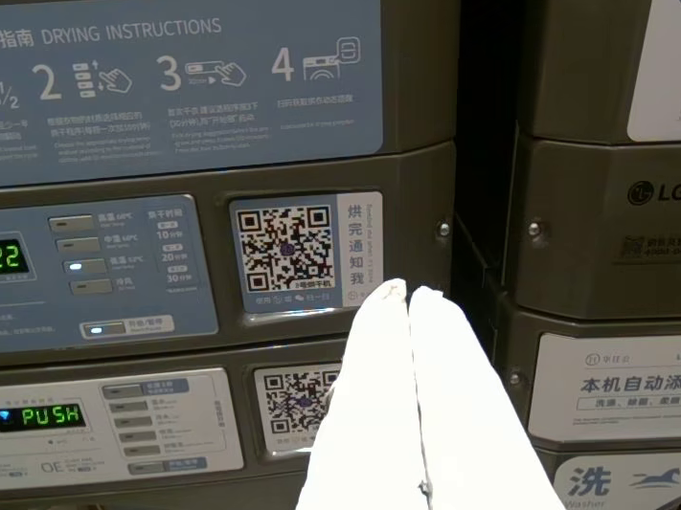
(1) Is the QR code sticker near (287, 254) broader than 10 cm?
A) Yes B) No
Solution: B
(2) Assuming the QR code sticker near (287, 254) stays put, should the QR label near (292, 388) be carried down or up in the picture to reach it?
A) down B) up
Solution: B
